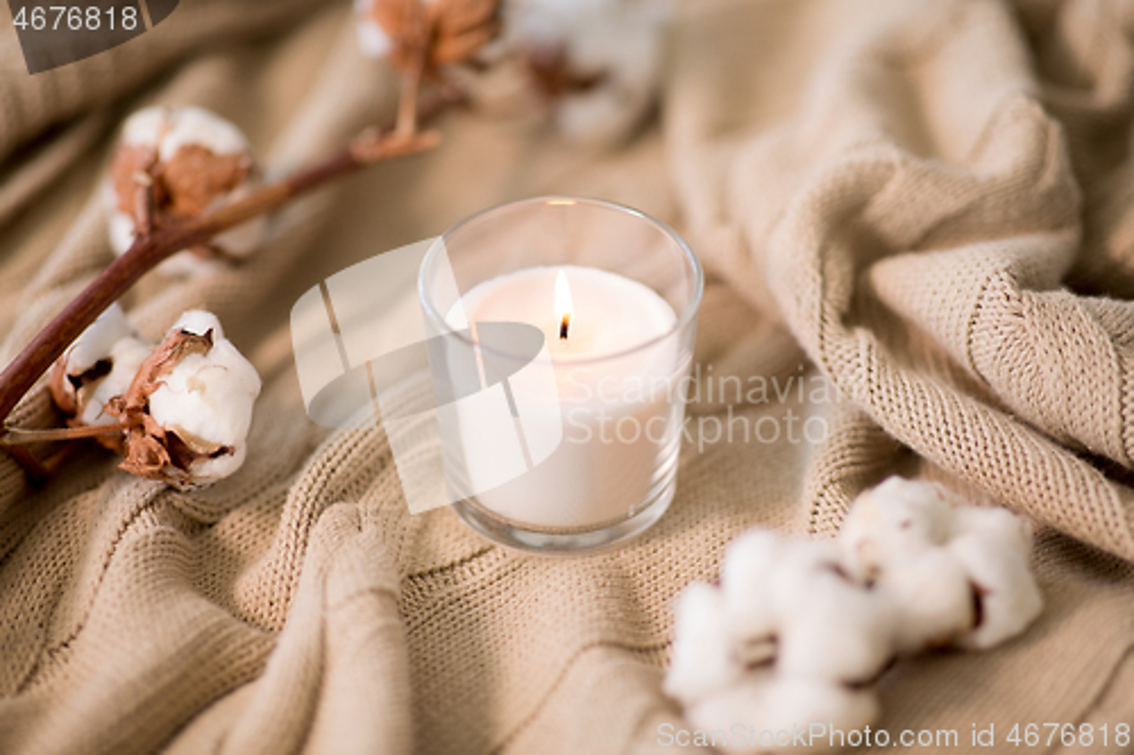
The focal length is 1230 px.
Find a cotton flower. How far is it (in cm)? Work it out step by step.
Pixel: (847, 611)
Edges: (665, 688), (1028, 533)
Size in the image = √((1028 − 665)² + (688 − 533)²) = 395 px
True size ≈ 8.9 cm
Depth = focal length × true size / size in the image = 1230 × 8.9 / 395 = 27.7 cm
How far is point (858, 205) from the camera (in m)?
0.383
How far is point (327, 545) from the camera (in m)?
0.328
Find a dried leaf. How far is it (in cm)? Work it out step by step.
Pixel: (146, 429)
Edges: (153, 479), (173, 332)
Size in the image = √((173 − 153)² + (479 − 332)²) = 148 px
True size ≈ 3.9 cm
Depth = focal length × true size / size in the image = 1230 × 3.9 / 148 = 32.4 cm
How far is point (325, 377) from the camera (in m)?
0.389
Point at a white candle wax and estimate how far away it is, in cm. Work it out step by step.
Pixel: (588, 395)
Edges: (581, 529), (586, 268)
Size in the image = √((586 − 581)² + (529 − 268)²) = 261 px
True size ≈ 6.9 cm
Depth = focal length × true size / size in the image = 1230 × 6.9 / 261 = 32.5 cm
